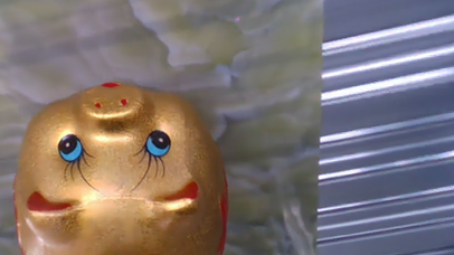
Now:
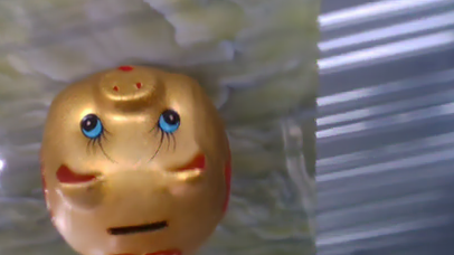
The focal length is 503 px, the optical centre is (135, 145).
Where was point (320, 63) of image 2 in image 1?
[322, 94]
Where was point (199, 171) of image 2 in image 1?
[191, 202]
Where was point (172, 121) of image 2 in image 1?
[162, 144]
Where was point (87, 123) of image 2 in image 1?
[66, 145]
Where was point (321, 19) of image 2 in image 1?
[323, 45]
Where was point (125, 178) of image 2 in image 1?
[106, 207]
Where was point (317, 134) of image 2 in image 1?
[319, 177]
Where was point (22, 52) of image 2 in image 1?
[1, 69]
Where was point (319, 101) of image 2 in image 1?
[322, 137]
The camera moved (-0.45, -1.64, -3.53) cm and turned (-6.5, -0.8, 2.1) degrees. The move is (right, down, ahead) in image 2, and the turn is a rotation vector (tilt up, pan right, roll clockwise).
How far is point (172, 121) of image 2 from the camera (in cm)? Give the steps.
Same point in image 1: (162, 144)
Lens distortion: small
With the camera's turn undone = (162, 144) rotated by (6.5, 0.8, -2.1) degrees = (168, 86)
Shift in y = 86 − 121 = -35 px
Pixels from centre = 86 − 145 = -59 px
Depth = (focal length × move down − pixels from centre × move ahead) ÷ shift = (503 × (-1.64) − (-59) × (-3.53)) ÷ (-35) = (-824.92 − 208.27) ÷ (-35) = -1033.19 ÷ (-35) = 29.5 cm
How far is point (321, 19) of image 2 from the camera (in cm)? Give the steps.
Same point in image 1: (323, 45)
Lens distortion: small
With the camera's turn undone = (323, 45) rotated by (6.5, 0.8, -2.1) degrees = (332, -24)
Shift in y = -24 − 19 = -43 px
Pixels from centre = -24 − 145 = -169 px
Depth = (focal length × move down − pixels from centre × move ahead) ÷ shift = (503 × (-1.64) − (-169) × (-3.53)) ÷ (-43) = (-824.92 − 596.57) ÷ (-43) = -1421.49 ÷ (-43) = 33.1 cm
